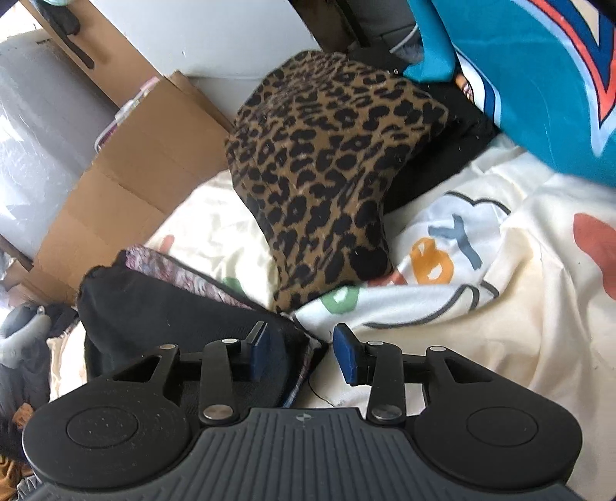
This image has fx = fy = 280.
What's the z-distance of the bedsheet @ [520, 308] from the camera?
0.129 m.
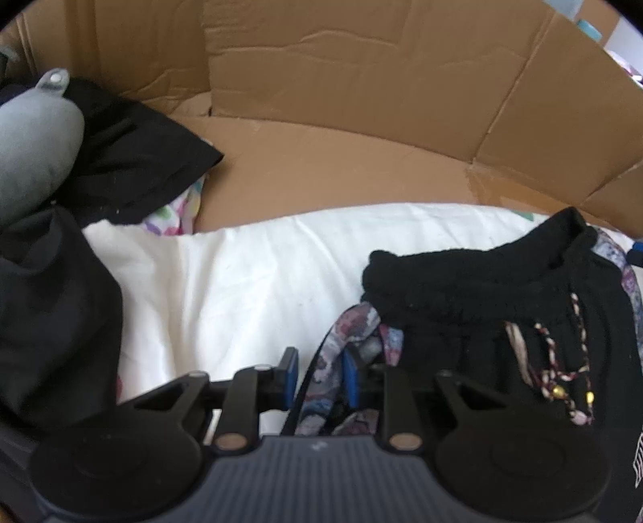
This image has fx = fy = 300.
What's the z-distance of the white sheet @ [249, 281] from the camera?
0.170 m.
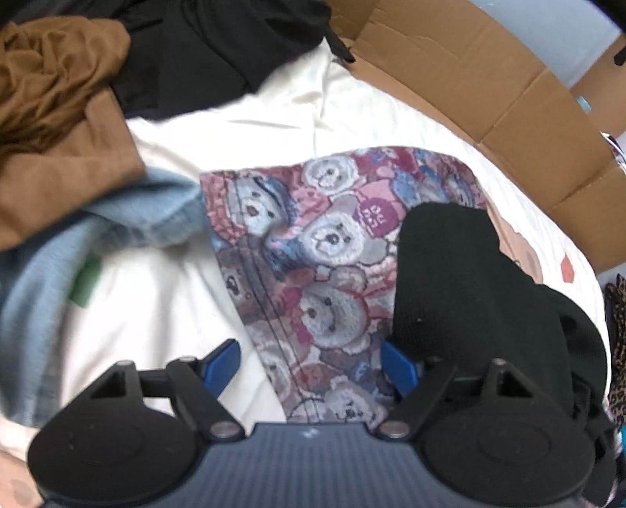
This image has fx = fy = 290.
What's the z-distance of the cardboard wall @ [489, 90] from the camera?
0.363 m.
